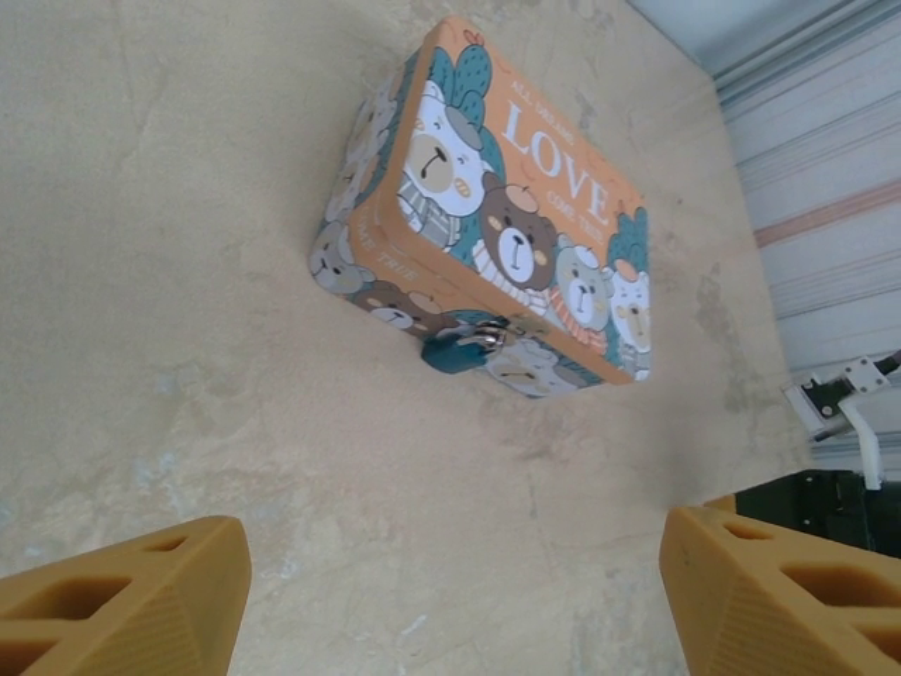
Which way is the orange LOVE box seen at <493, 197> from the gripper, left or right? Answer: right
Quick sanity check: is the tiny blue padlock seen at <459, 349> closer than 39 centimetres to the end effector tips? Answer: yes
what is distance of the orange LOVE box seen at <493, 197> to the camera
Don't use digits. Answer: twenty-four centimetres
